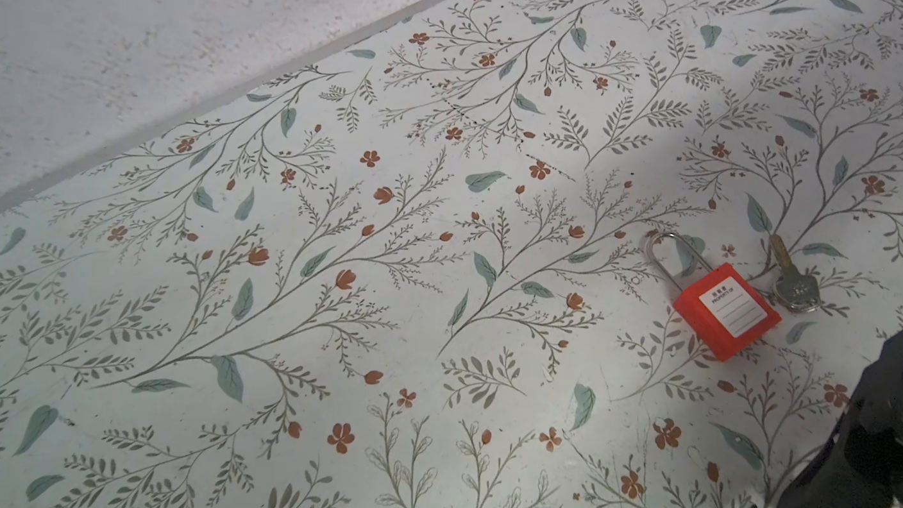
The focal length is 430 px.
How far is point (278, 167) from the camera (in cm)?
37.0
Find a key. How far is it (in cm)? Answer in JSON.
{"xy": [794, 288], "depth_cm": 28.3}
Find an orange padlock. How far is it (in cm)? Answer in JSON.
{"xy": [726, 312], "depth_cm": 26.3}
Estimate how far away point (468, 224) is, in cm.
33.0
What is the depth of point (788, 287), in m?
0.28
